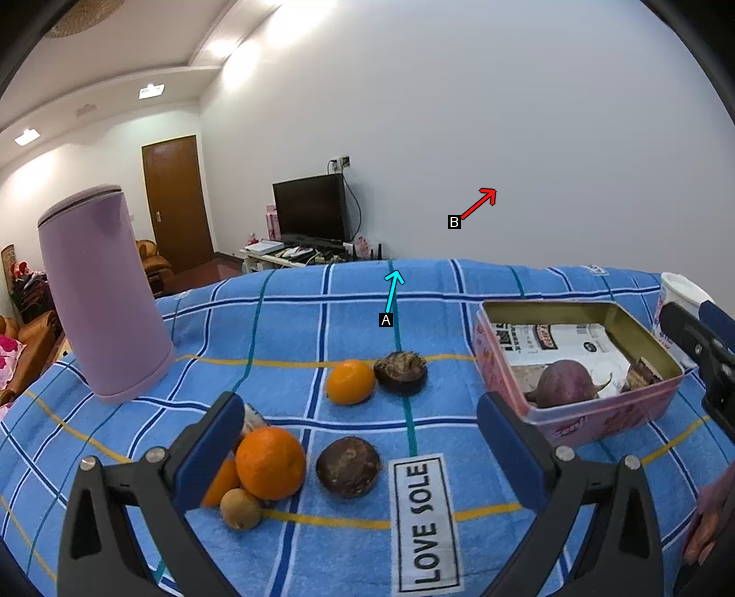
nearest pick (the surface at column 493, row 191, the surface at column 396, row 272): surface at column 396, row 272
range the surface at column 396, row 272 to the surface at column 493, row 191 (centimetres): 110.1
